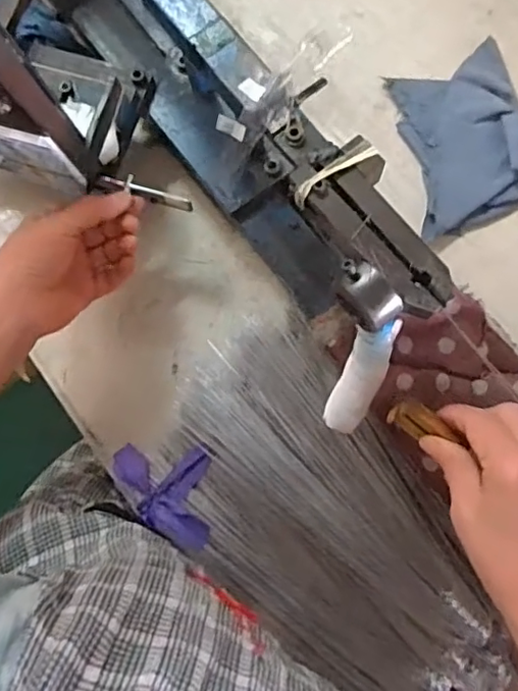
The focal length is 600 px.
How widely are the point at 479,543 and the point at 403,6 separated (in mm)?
483

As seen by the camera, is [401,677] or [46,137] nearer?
[46,137]

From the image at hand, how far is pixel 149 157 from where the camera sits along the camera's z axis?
510 mm

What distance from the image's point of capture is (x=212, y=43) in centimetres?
36.0

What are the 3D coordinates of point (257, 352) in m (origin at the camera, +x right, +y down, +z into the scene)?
(-0.001, 0.003, 0.479)

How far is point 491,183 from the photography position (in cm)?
49.1

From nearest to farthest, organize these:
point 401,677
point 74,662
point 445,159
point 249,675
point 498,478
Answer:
point 74,662, point 249,675, point 498,478, point 401,677, point 445,159

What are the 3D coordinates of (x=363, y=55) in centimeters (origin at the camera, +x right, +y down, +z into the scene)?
(10.0, -27.9, 53.7)

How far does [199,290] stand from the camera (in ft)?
1.67

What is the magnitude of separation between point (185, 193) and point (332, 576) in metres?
0.33

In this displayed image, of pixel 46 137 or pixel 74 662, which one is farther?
pixel 46 137

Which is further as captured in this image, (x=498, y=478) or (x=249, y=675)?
(x=498, y=478)

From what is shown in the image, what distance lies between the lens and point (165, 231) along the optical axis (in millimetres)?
529

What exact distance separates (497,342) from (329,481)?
15.8 centimetres

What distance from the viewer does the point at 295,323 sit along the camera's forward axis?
47.7 centimetres

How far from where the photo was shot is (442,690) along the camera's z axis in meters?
0.44

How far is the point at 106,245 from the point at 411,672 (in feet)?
1.21

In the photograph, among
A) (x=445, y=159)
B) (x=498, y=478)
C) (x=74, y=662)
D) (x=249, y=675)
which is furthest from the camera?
(x=445, y=159)

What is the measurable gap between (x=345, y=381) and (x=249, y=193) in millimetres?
169

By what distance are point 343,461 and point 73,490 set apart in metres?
0.21

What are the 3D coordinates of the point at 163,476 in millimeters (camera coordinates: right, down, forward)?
(-70, 94, 473)

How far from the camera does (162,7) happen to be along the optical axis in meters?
0.36

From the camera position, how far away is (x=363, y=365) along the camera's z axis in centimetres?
39.1
